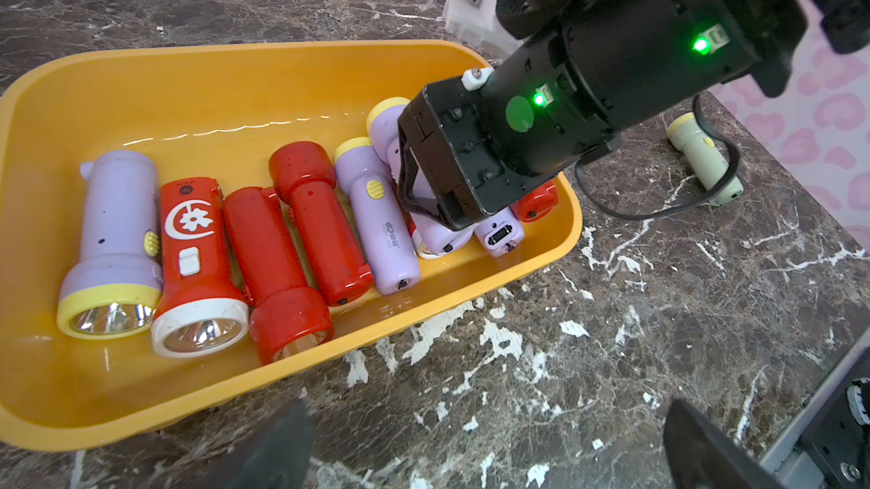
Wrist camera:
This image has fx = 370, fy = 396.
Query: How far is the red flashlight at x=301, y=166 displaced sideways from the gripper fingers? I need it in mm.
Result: The sideways correction needed to align the end effector with the red flashlight at x=301, y=166 is 141 millimetres left.
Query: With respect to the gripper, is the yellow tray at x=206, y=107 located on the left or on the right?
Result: Relative to the gripper, the yellow tray at x=206, y=107 is on the left.
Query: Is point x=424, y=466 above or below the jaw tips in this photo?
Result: Point x=424, y=466 appears below the jaw tips in the photo.
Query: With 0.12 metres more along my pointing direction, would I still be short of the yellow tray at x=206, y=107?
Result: Yes
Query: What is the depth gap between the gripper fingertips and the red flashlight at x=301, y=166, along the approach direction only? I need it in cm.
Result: The forward distance from the fingertips along the gripper's axis to the red flashlight at x=301, y=166 is 20.3 centimetres.
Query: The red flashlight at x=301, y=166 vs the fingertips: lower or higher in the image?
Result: In the image, the red flashlight at x=301, y=166 appears higher than the fingertips.
